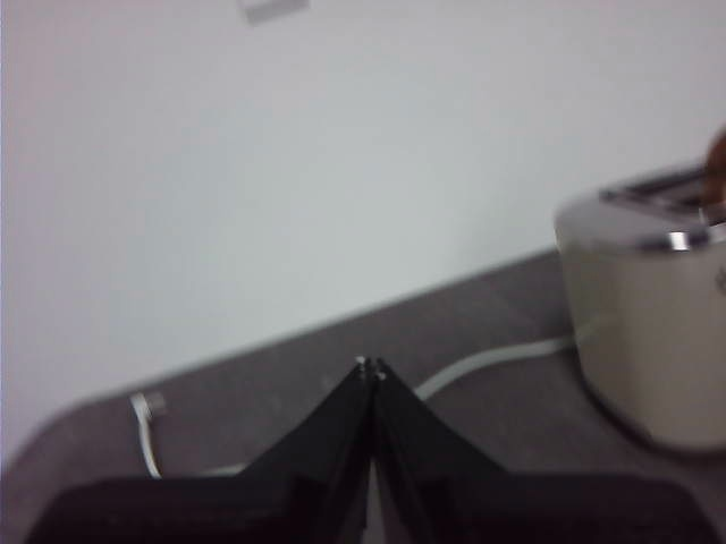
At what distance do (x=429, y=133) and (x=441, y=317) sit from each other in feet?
0.903

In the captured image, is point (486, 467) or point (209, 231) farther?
point (209, 231)

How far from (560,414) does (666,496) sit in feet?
1.456

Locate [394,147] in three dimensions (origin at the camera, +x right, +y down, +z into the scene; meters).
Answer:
(0.033, -0.185, 0.760)

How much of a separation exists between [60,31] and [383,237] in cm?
50.1

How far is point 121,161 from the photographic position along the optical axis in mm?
700

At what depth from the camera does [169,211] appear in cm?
72.8

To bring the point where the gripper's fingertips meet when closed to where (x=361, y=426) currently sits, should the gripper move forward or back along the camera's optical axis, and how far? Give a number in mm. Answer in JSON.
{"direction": "back", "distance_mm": 18}

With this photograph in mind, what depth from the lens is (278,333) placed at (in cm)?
81.1

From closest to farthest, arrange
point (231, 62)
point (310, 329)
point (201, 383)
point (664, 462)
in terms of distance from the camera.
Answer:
point (664, 462) < point (231, 62) < point (201, 383) < point (310, 329)

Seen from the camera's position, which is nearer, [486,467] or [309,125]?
[486,467]

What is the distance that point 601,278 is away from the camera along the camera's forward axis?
35.7 centimetres

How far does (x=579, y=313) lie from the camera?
1.382ft

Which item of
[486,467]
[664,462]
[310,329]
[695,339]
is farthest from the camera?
[310,329]

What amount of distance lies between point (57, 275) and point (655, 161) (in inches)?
36.51

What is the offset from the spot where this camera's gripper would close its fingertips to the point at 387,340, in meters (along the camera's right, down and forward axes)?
(0.020, 0.062, 0.571)

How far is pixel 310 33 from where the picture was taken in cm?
69.7

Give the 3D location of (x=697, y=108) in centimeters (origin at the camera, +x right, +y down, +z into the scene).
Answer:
(51.9, -26.3, 82.4)

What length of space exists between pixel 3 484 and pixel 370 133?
65.8 cm

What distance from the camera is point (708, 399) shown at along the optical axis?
1.102 ft

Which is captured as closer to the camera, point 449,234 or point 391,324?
point 391,324

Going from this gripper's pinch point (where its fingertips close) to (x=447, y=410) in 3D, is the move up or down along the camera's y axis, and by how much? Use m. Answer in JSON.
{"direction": "down", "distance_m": 0.109}

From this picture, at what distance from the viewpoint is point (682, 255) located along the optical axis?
0.304m

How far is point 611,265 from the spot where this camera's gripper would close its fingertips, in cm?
26.7

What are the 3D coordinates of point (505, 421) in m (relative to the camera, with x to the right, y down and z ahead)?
(0.123, 0.137, 0.474)

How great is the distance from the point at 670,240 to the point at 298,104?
542mm

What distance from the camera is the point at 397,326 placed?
72.3cm
